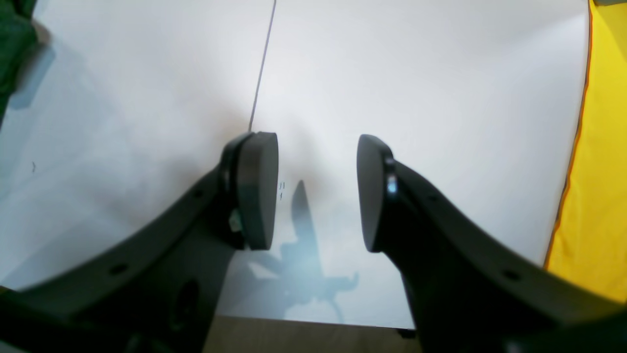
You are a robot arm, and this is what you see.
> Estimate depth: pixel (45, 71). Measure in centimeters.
18.2 cm.
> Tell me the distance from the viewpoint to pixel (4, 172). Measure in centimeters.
18.2 cm.
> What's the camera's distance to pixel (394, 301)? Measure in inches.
10.7 in.
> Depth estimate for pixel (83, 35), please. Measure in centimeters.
18.5 cm.
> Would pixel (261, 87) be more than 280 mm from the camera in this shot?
Nope.
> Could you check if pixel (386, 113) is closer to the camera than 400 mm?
Yep.
